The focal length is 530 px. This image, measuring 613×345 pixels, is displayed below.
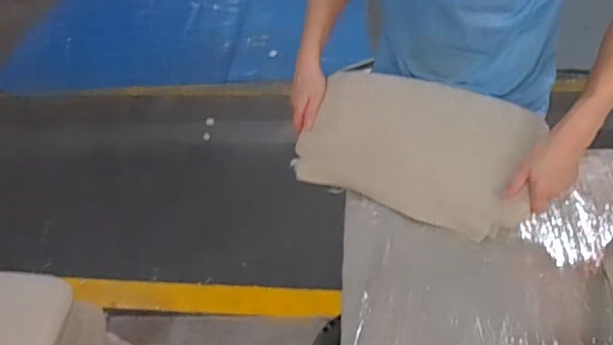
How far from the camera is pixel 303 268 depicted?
201.5 centimetres

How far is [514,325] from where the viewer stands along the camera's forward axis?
79.7 cm

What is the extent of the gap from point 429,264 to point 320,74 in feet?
1.37

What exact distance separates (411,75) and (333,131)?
0.615 ft

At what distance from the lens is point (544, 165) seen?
32.69 inches

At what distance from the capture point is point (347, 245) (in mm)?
949

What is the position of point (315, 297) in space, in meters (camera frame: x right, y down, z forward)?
(0.031, 0.426, 1.806)

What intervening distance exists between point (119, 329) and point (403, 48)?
1353 mm

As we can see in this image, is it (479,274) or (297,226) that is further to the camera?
(297,226)

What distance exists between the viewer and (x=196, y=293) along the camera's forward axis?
184.5 centimetres

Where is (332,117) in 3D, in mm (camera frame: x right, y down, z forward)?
(50, -109, 1039)

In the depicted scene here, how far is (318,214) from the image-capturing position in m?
2.03

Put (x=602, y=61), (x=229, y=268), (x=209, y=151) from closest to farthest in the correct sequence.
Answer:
(x=602, y=61) < (x=229, y=268) < (x=209, y=151)

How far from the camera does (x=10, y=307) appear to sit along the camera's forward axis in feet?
3.79

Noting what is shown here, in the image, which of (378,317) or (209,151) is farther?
(209,151)

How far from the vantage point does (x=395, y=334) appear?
0.80 m

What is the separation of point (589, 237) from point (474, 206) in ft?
0.66

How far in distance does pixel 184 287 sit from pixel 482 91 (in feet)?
4.22

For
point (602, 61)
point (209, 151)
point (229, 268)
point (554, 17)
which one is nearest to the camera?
point (602, 61)

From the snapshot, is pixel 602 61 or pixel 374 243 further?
pixel 374 243

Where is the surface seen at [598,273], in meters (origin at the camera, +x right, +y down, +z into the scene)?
(0.471, 0.162, 0.853)

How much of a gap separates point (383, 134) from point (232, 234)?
1142 millimetres

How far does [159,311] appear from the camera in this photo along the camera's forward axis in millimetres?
1816
